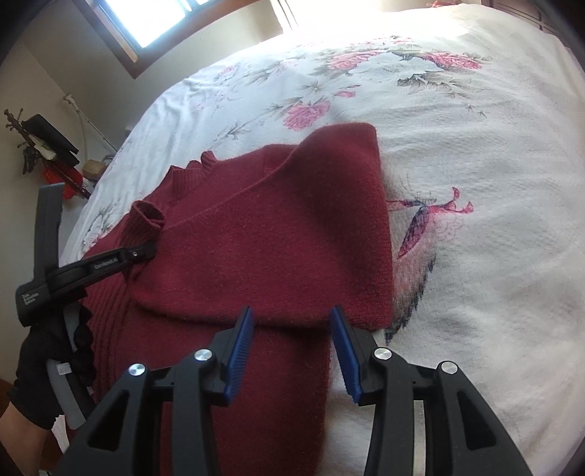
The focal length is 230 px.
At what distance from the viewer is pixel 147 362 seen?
0.162 m

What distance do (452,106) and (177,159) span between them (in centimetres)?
51.3

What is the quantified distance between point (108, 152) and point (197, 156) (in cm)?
257.8

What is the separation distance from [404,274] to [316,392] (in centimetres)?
8.9

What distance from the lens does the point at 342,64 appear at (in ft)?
1.229

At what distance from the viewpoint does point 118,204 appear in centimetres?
49.5

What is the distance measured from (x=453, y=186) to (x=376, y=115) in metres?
0.129

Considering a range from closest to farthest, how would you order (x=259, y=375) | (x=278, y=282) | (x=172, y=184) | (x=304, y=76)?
(x=259, y=375) → (x=278, y=282) → (x=172, y=184) → (x=304, y=76)

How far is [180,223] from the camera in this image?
0.232 meters

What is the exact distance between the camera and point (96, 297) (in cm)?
24.8

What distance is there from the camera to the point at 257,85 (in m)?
0.492

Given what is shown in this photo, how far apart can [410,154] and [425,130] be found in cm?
4.5

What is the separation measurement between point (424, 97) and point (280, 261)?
0.268 m

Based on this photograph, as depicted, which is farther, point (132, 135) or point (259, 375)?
point (132, 135)

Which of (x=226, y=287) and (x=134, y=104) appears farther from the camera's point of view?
(x=134, y=104)

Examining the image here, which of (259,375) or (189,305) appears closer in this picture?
(259,375)

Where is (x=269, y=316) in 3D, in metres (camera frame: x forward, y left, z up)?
(0.142, 0.015, -0.050)

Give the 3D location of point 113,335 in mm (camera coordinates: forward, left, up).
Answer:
(200, 222, -116)

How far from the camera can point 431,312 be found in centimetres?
11.1

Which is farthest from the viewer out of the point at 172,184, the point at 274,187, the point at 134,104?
the point at 134,104

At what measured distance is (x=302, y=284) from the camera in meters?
0.147

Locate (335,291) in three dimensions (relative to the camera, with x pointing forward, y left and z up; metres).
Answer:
(0.136, -0.027, -0.033)

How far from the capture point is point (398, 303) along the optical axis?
0.412 feet
